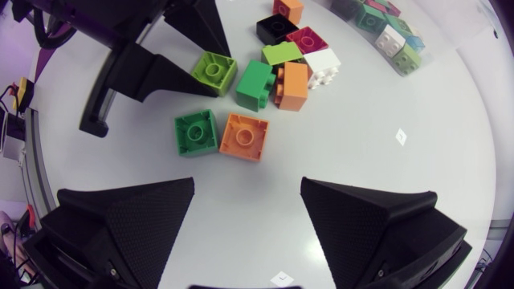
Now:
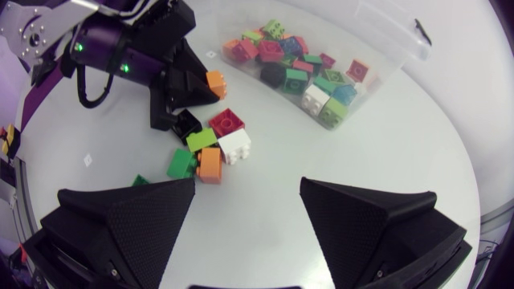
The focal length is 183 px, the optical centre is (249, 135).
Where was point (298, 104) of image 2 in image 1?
[372, 43]
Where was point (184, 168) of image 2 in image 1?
[261, 85]
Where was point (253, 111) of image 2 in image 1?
[328, 38]
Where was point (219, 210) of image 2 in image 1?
[295, 144]
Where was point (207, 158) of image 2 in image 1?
[292, 75]
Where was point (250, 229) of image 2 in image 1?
[329, 170]
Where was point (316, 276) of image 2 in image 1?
hidden
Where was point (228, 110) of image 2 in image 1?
[308, 28]
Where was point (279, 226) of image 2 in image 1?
[357, 170]
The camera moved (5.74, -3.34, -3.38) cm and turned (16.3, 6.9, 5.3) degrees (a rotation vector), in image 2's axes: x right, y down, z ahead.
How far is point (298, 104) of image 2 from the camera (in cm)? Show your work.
In image 1: (372, 43)
Lens distortion: too large to triangulate
Depth ≈ 25.6 cm
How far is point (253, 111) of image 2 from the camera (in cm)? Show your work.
In image 1: (328, 38)
Lens distortion: too large to triangulate
Depth ≈ 25.4 cm
